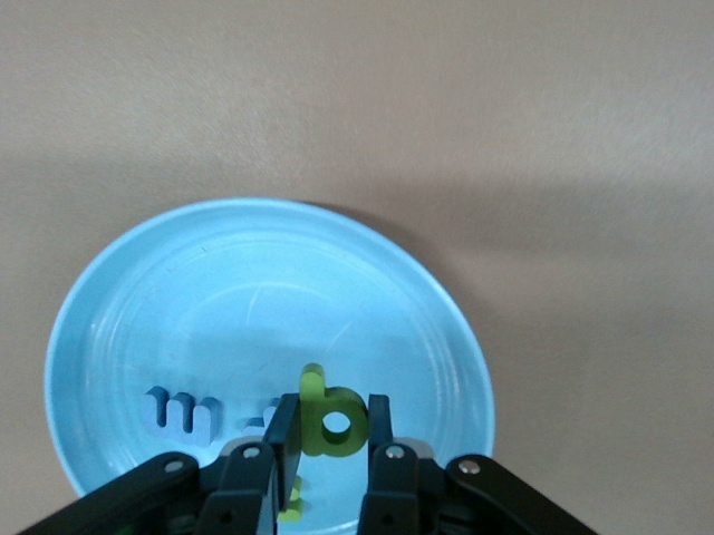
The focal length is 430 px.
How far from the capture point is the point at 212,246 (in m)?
0.192

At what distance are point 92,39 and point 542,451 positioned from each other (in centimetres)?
28.2

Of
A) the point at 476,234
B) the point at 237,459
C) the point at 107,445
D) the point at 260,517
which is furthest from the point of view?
the point at 107,445

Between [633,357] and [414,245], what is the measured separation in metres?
0.117

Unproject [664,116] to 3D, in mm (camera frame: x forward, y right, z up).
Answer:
(178, 126, 65)

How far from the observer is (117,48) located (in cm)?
18.2

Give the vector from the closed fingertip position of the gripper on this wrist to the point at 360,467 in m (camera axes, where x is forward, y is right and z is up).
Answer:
(0.052, 0.010, -0.036)

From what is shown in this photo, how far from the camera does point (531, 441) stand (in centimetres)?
21.5

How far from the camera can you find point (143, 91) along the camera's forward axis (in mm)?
186

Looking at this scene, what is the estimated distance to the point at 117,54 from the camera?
0.183m

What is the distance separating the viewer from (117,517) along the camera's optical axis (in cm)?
9.1

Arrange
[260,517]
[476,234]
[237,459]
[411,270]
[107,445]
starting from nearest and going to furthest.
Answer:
[260,517] → [237,459] → [411,270] → [476,234] → [107,445]

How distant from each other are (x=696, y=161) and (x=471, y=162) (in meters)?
0.095

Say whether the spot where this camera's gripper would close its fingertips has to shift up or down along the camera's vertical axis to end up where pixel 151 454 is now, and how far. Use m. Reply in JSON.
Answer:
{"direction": "down", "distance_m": 0.032}

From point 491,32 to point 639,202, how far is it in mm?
96

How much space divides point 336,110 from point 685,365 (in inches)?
7.88

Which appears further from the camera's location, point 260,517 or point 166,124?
point 166,124

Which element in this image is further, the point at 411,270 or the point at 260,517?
the point at 411,270

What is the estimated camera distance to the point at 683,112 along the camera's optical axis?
0.177 m

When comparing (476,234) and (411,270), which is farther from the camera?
(476,234)

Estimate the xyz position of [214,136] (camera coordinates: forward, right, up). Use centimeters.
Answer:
(18.9, -6.4, 6.0)

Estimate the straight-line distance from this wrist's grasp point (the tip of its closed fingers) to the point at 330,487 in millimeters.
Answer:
74

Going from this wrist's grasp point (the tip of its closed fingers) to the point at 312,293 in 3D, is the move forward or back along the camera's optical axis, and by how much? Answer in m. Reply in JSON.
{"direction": "forward", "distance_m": 0.033}

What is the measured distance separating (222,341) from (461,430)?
0.119m

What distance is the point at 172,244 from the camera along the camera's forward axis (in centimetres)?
18.8

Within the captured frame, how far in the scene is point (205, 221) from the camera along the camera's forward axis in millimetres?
180

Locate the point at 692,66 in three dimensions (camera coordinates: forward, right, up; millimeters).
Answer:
(173, 133, 83)
